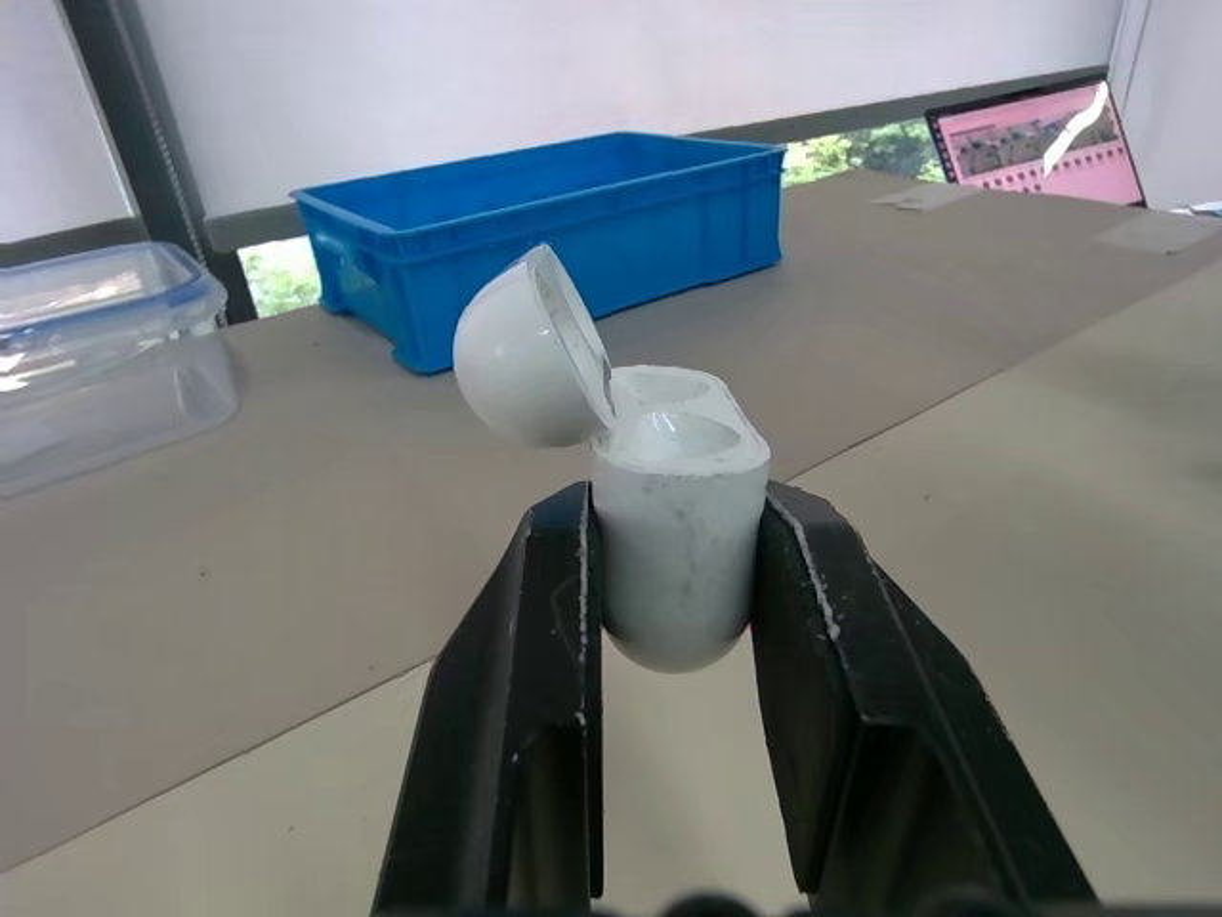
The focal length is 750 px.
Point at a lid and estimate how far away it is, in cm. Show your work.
Pixel: (531, 367)
Edges: (491, 283), (571, 444)
Apparent size = sqrt((571 - 491)^2 + (444 - 283)^2) = 180 px
True size: about 2.0 cm
Depth = focal length * true size / apparent size = 750 * 2.0 / 180 = 8.3 cm
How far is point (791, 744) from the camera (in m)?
0.07
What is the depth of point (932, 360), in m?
0.39
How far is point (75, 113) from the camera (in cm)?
57.4
